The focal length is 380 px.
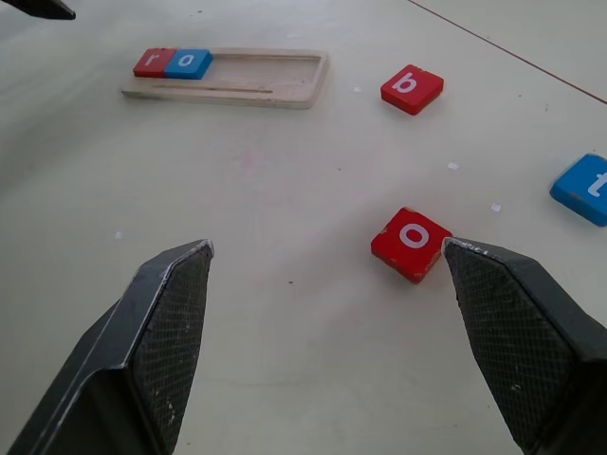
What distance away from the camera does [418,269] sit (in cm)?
17.5

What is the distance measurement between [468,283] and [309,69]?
23.3 centimetres

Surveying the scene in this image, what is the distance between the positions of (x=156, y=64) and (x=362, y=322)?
26.9 cm

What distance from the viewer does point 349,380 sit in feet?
0.521

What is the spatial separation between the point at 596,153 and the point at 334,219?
0.145 m

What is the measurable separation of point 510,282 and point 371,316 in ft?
0.346

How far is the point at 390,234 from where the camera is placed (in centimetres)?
18.9

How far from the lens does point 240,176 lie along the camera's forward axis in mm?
234

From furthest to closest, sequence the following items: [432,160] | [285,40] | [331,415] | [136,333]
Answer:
1. [285,40]
2. [432,160]
3. [331,415]
4. [136,333]

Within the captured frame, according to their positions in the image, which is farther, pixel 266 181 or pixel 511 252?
pixel 266 181

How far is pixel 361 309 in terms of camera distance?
175 millimetres

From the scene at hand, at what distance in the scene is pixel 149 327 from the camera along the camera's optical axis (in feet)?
0.205

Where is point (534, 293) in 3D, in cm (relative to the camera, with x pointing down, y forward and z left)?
(1.2, 6.7, -4.3)

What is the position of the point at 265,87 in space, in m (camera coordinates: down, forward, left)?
(-0.102, 0.274, 0.025)

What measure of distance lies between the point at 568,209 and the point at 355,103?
14.0 cm

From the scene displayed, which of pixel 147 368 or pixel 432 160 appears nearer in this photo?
pixel 147 368

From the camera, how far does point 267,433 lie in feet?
0.505

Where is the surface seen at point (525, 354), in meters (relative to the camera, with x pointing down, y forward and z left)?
(0.023, 0.067, -0.041)

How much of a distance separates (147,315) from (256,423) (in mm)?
116

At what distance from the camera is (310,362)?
0.546 feet

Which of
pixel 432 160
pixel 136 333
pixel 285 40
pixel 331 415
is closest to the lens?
pixel 136 333

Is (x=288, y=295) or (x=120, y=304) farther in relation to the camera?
(x=288, y=295)

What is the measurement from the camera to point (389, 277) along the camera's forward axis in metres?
0.181
